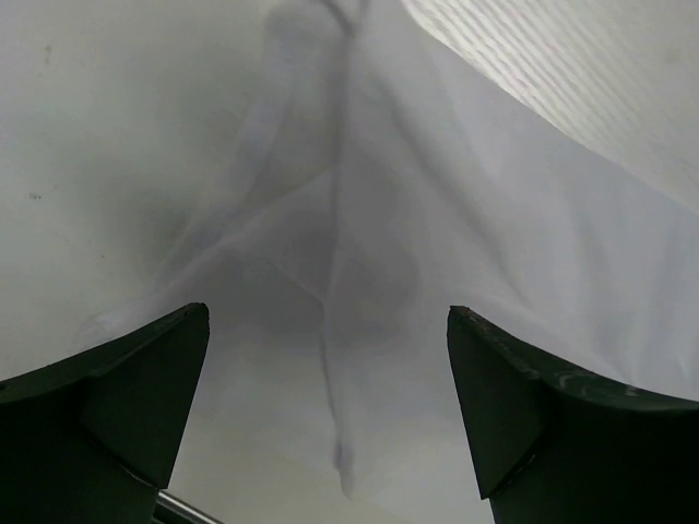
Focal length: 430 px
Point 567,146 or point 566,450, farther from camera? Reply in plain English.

The more distant is point 567,146.

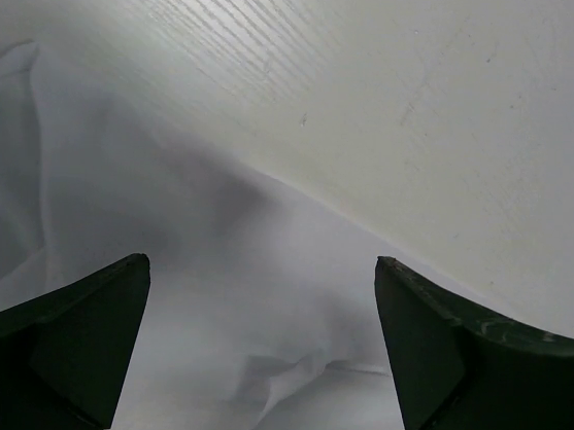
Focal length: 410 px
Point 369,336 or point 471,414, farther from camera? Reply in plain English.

The more distant is point 369,336.

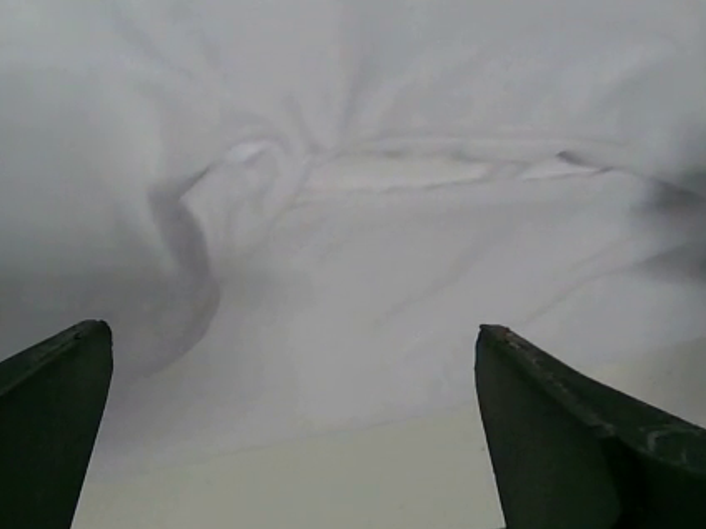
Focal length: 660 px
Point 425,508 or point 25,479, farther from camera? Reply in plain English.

The more distant is point 425,508.

